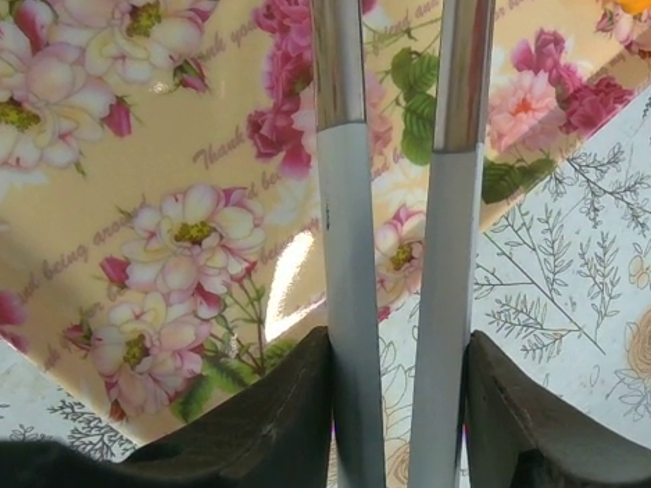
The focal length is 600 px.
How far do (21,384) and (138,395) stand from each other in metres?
0.030

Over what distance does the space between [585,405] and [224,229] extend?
192 mm

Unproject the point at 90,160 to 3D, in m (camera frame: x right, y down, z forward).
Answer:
(-0.059, -0.021, 0.162)

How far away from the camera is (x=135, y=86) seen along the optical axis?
160 mm

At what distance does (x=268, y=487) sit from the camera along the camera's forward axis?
0.241 feet

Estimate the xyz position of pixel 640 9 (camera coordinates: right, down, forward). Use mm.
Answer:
(111, -83, 202)

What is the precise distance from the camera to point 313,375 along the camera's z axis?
0.365ft

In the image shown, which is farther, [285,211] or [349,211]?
[285,211]

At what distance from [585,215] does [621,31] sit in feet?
0.234

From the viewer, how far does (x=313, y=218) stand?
18.8 cm

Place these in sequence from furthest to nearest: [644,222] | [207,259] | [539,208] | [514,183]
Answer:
[644,222]
[539,208]
[514,183]
[207,259]

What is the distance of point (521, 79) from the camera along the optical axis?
7.98 inches

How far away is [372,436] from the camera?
0.125 metres

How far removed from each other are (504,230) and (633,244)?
0.074 m

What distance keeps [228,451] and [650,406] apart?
0.284m

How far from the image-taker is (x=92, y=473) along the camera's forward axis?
0.134ft

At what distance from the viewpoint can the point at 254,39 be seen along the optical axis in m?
0.167

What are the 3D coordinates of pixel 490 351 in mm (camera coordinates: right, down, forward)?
(34, 22, 119)

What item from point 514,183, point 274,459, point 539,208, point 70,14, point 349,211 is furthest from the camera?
point 539,208

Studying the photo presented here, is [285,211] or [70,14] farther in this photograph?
[285,211]

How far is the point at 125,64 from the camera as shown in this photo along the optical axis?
158mm

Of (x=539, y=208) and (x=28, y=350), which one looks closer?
(x=28, y=350)

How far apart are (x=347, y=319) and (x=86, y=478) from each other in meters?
0.084
